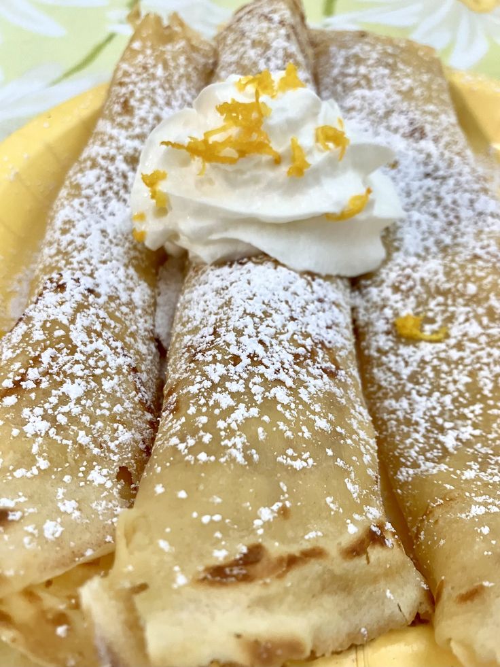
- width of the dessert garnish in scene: 0.058 meters.
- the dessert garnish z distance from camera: 0.194 meters.
